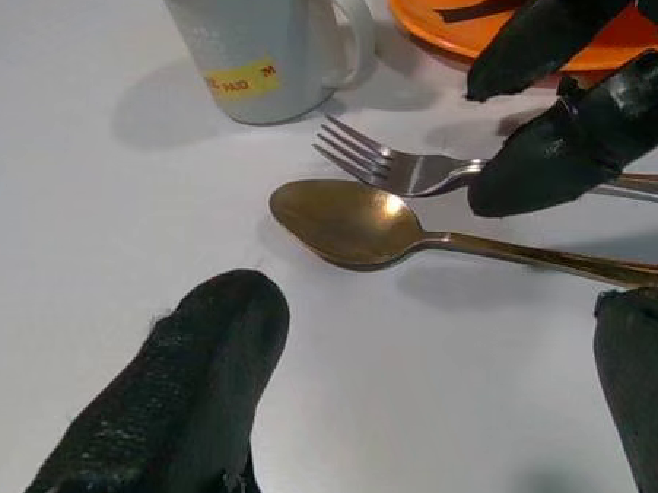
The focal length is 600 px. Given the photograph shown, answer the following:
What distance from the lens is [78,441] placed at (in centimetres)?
6.3

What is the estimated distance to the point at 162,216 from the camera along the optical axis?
0.295 m

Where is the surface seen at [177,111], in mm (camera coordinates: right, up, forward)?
(-85, 76, 346)

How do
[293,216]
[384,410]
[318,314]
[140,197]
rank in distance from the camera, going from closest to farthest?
[384,410] → [318,314] → [293,216] → [140,197]

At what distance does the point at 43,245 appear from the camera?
0.304 metres

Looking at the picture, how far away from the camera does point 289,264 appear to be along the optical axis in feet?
0.834

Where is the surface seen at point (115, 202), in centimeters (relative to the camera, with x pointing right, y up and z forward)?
(-10.7, 2.2, 31.1)

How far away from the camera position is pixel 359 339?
0.732ft

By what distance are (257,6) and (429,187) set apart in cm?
10.8

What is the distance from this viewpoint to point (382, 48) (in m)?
0.335

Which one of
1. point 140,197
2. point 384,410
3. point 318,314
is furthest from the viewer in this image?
point 140,197

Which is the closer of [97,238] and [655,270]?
[655,270]

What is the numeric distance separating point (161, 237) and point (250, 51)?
0.095 metres

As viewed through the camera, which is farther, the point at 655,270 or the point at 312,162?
the point at 312,162

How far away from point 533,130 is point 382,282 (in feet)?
0.278

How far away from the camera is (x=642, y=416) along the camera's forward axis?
0.081m

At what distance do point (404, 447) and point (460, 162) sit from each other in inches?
5.12

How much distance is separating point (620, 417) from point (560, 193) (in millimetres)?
111

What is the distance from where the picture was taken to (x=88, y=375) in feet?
0.813

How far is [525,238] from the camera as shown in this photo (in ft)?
0.752

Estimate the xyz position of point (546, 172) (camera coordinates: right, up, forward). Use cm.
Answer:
(6.9, 2.3, 18.3)

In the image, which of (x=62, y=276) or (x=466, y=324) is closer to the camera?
(x=466, y=324)

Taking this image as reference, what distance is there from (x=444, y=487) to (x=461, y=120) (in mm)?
170
